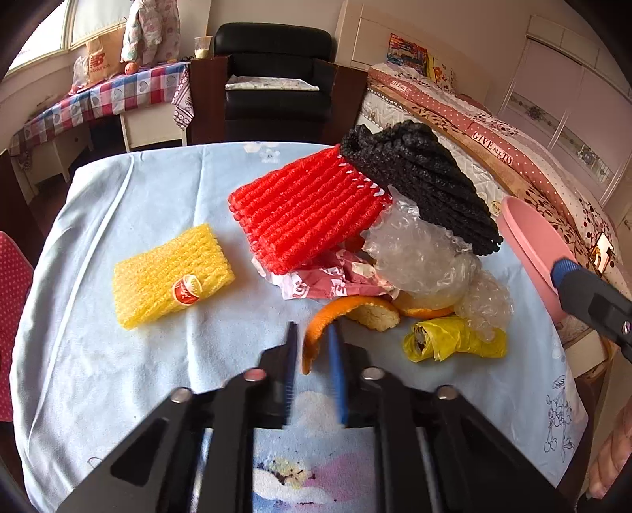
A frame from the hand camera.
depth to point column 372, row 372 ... 8 cm.
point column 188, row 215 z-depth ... 18 cm.
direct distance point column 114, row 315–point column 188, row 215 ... 10 cm.
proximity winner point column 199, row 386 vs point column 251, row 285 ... Point column 199, row 386.
